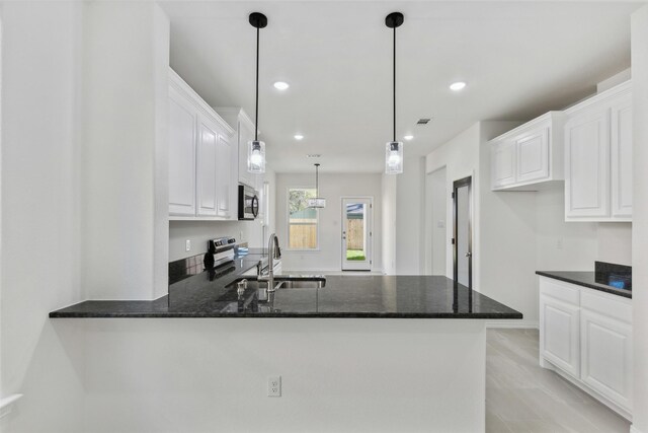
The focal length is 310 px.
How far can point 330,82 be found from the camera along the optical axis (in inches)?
108

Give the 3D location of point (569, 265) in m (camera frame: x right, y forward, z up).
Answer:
(2.85, 3.60, -0.56)

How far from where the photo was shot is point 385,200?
762 centimetres

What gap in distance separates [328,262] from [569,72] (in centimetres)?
634

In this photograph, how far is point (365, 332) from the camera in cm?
172

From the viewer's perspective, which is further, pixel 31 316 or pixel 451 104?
pixel 451 104

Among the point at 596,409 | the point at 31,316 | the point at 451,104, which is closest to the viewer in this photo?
the point at 31,316

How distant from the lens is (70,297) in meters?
1.66

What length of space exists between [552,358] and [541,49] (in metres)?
2.54

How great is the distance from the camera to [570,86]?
2896mm

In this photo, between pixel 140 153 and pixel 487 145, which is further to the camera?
pixel 487 145

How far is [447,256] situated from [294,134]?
120 inches

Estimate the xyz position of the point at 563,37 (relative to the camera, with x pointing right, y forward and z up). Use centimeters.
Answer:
(162, 210, 121)

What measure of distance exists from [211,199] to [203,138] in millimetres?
529

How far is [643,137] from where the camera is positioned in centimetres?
184

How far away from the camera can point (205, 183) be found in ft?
8.66

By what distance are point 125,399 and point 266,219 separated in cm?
500

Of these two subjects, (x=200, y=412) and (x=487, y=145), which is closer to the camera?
(x=200, y=412)

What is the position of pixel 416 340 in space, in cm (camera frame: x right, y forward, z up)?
(51, 171, -68)

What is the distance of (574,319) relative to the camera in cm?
248

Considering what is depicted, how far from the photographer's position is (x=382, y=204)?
8.06m

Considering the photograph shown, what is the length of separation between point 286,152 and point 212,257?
277cm

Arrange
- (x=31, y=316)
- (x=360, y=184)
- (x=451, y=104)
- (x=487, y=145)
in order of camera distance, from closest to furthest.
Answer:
(x=31, y=316), (x=451, y=104), (x=487, y=145), (x=360, y=184)
